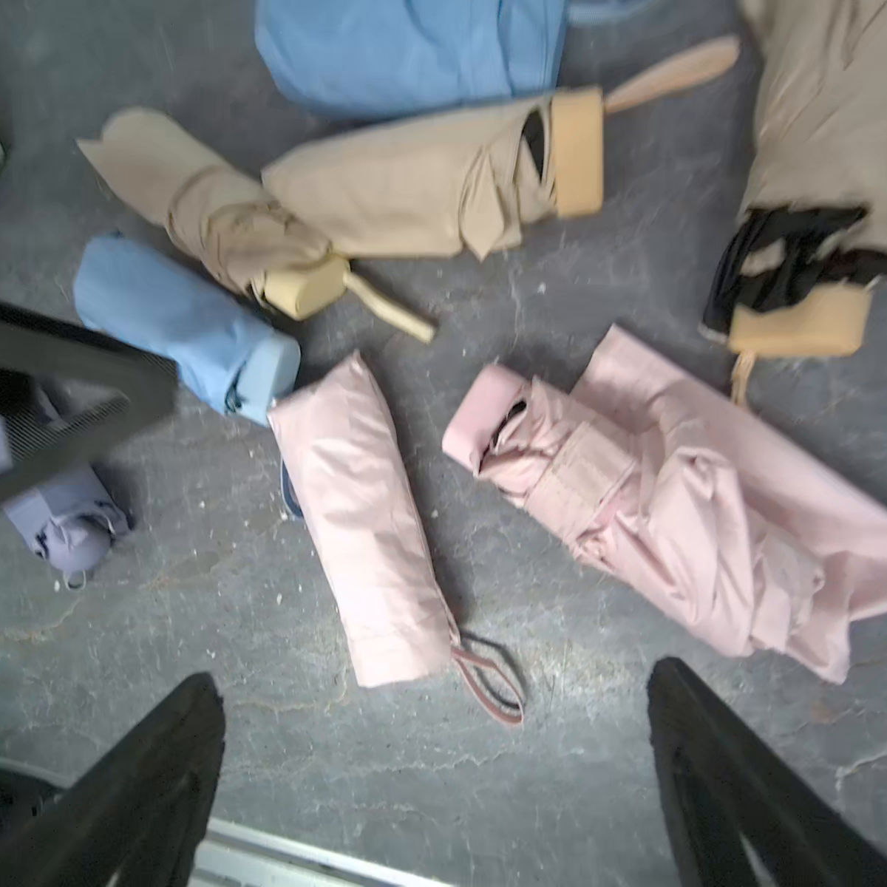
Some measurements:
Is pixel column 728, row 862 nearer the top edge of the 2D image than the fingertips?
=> No.
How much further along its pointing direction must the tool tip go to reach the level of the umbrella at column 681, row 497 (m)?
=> Approximately 0.109 meters.
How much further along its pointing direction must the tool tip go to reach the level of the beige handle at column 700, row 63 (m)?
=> Approximately 0.205 meters.
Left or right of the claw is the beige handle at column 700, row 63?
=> Going by the photo, right.
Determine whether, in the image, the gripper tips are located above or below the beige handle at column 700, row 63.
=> In the image, the gripper tips are below the beige handle at column 700, row 63.
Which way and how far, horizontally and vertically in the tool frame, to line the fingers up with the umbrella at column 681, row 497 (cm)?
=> Move 10.4 centimeters right and 2.6 centimeters down.
